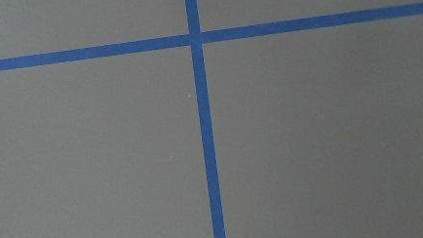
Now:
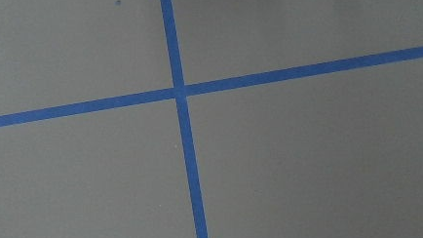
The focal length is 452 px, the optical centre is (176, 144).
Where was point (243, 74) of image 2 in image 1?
[262, 22]
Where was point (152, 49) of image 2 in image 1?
out of view
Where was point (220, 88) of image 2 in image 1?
[238, 36]
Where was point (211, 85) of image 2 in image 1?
[228, 32]
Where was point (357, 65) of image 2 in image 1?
[382, 16]
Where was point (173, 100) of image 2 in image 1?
[188, 48]
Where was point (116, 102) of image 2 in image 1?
[128, 48]
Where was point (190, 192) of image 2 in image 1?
[203, 144]
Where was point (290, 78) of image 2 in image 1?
[312, 28]
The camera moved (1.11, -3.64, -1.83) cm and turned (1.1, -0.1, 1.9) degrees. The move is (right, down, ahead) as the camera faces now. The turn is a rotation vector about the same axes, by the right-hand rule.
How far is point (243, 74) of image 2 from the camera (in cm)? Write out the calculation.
Match in image 1: (262, 22)
Lens distortion: small
With the camera's turn undone = (262, 22) rotated by (-1.1, 0.1, -1.9) degrees = (258, 28)
Disparity in y = 28 - 74 = -46 px
Pixels from centre = 28 - 144 = -116 px
Depth = (focal length * move down - pixels from centre * move ahead) / disparity = (452 * (-3.64) - (-116) * (-1.83)) / (-46) = (-1645.28 - 212.28) / (-46) = -1857.56 / (-46) = 40.4 cm
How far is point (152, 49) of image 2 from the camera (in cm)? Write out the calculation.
Match in image 1: out of view, so can't triangulate
Depth: about 41.8 cm
